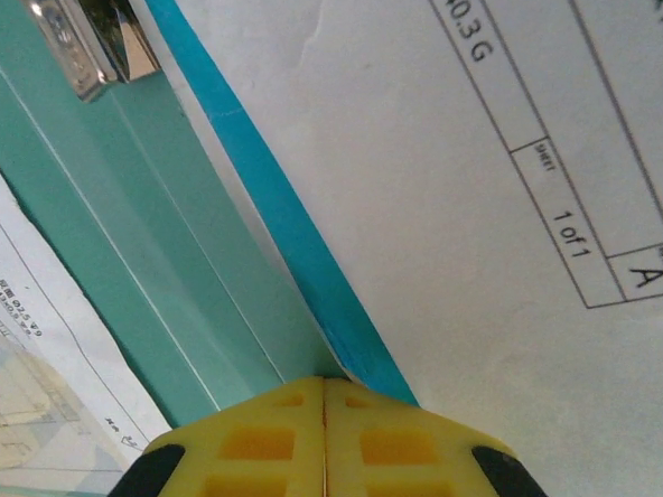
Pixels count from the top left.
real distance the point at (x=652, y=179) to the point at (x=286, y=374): 69 mm
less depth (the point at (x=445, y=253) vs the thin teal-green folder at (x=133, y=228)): the point at (x=445, y=253)
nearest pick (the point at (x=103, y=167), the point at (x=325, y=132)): the point at (x=325, y=132)
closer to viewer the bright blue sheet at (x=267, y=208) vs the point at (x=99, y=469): the bright blue sheet at (x=267, y=208)
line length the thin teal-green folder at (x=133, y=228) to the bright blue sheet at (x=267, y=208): 33 mm
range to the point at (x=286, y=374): 90 mm
